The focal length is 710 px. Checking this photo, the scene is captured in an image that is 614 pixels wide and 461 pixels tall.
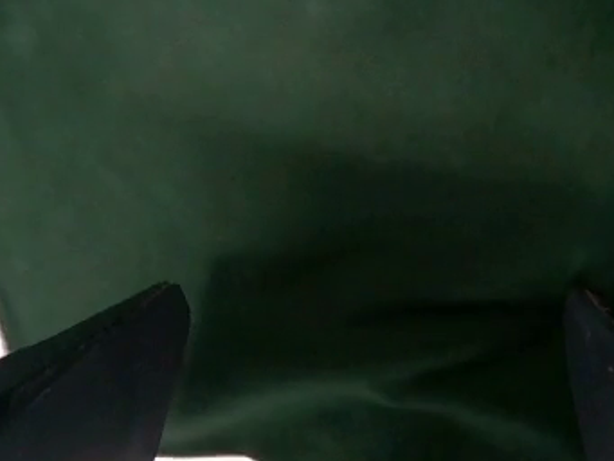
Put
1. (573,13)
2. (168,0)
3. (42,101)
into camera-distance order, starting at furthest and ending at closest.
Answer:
(42,101) → (168,0) → (573,13)

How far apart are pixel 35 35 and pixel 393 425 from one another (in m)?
0.116

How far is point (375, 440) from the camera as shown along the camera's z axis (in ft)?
0.533

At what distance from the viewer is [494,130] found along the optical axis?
12.9cm

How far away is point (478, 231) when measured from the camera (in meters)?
0.138

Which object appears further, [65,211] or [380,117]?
[65,211]

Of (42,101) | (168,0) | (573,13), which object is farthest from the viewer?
(42,101)

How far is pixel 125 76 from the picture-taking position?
0.500 ft

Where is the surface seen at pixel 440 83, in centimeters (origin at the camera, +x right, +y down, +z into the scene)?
(2.5, -2.7, 12.8)

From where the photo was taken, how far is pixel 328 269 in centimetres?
15.3

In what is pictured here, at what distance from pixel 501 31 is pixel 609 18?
0.061 feet

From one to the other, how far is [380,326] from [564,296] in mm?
39

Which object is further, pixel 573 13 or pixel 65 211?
pixel 65 211

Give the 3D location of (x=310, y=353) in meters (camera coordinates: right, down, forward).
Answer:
(0.001, 0.027, 0.157)

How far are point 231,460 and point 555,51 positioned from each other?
0.454 feet

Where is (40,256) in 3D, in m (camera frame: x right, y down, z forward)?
(-0.064, 0.006, 0.182)

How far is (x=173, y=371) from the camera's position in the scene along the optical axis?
147mm

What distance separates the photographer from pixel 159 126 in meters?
0.154

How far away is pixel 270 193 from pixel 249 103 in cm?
1.9

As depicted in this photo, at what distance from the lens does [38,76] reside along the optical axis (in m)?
0.162

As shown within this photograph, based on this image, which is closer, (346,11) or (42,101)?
(346,11)

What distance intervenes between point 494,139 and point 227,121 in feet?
0.177

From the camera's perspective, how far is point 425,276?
146 millimetres
